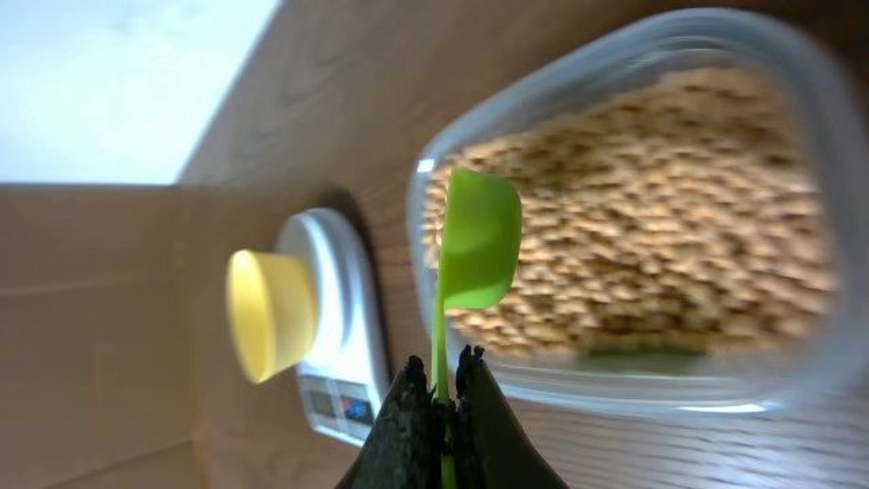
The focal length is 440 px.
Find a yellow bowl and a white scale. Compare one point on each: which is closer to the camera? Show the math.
Yellow bowl: at (269, 290), depth: about 35.4 cm
White scale: at (342, 371), depth: about 39.2 cm
Compare the depths: 35.4 < 39.2
Answer: yellow bowl
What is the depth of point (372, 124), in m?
0.370
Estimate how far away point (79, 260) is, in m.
0.933
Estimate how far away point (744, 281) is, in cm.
13.0
